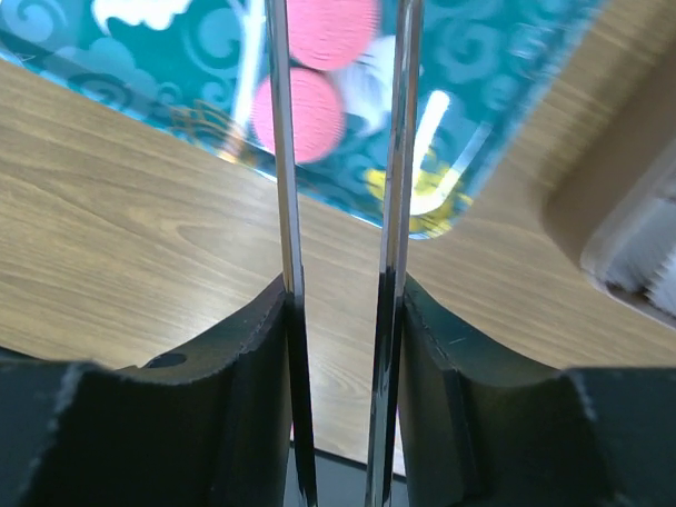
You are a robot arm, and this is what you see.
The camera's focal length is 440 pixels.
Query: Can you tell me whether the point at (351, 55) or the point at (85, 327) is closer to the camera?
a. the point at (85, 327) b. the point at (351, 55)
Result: b
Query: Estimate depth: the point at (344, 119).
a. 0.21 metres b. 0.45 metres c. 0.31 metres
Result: a
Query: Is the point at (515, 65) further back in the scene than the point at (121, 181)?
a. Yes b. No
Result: b
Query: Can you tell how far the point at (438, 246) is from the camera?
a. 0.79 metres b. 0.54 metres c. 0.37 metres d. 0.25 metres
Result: d
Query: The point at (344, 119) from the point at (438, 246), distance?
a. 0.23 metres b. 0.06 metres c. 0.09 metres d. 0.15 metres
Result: c
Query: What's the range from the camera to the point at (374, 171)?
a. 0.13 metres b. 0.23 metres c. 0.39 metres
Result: b
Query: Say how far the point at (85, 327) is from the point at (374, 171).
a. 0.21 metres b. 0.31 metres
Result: a
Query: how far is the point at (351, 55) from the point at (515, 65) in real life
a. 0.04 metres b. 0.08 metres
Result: b
